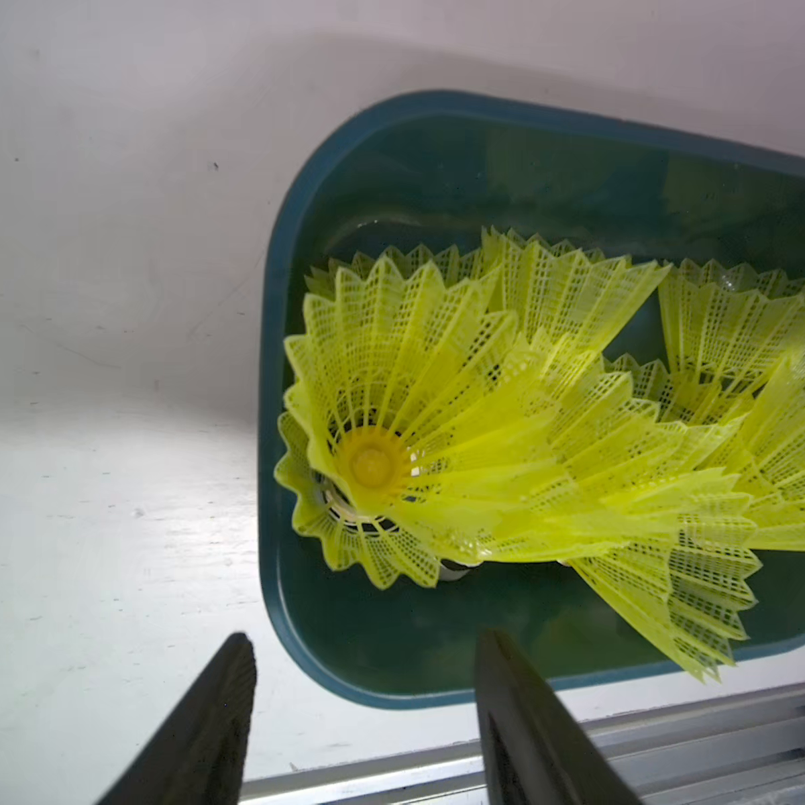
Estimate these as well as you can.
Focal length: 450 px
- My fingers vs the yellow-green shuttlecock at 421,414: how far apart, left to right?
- Right: 0.6 inches
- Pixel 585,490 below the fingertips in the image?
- No
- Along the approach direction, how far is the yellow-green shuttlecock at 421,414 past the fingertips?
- 2.3 inches
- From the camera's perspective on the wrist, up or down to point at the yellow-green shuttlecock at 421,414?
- Up
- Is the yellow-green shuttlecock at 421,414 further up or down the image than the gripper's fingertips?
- Up
